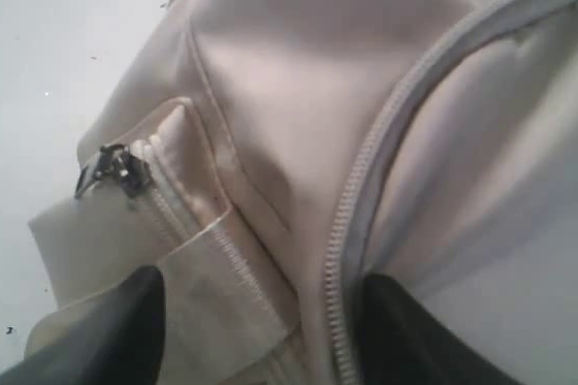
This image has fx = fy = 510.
Q: Does the end effector need a leftward or rightward shift to align with the long zip at pixel [350, 209]?
Options: left | right
A: right
Q: What is the vertical displacement of the long zip at pixel [350, 209] from the gripper axis in the gripper's frame?
Options: 1.0 inches up | 1.0 inches down
A: 1.0 inches up
Q: Tell me the distance from the viewpoint to the long zip at pixel [350, 209].
Options: 2.6 inches | 7.6 inches | 1.5 inches | 4.5 inches
A: 4.5 inches
